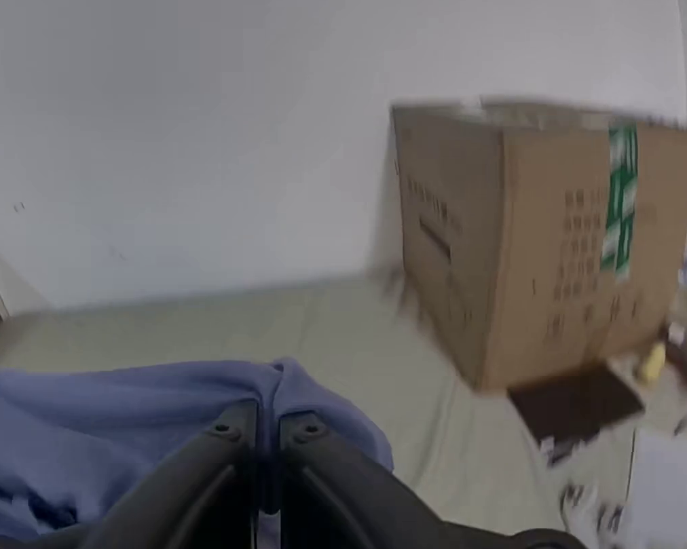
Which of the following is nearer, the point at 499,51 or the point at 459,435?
the point at 459,435

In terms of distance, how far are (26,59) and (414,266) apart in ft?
4.461

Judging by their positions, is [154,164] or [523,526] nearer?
[523,526]

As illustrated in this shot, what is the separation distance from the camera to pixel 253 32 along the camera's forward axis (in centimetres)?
88.5

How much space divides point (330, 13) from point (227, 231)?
0.702 m

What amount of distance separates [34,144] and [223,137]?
639 millimetres

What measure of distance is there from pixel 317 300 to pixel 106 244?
0.707 m

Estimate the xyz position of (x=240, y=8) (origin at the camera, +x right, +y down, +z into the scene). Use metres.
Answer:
(-0.246, -0.715, 0.848)

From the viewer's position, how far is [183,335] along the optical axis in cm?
97.5

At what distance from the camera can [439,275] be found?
907 mm

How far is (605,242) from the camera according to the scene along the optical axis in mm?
614

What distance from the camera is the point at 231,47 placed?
0.893 meters

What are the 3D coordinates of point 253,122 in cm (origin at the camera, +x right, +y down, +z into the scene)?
(-24.0, -42.3, 99.7)

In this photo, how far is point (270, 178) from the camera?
3.529 ft

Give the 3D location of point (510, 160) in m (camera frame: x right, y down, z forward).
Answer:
(0.253, -0.162, 0.532)

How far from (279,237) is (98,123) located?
660 mm

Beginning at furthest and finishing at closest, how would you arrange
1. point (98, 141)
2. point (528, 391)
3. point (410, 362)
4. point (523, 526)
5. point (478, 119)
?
point (98, 141) > point (410, 362) > point (528, 391) > point (478, 119) > point (523, 526)

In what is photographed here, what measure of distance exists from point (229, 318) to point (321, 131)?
58.8 centimetres

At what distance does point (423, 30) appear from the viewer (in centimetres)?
93.6

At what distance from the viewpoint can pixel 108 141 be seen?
37.23 inches

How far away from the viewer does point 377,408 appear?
0.722 metres

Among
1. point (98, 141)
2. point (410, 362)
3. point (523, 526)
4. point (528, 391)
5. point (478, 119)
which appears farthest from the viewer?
point (98, 141)

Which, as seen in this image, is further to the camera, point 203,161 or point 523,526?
point 203,161
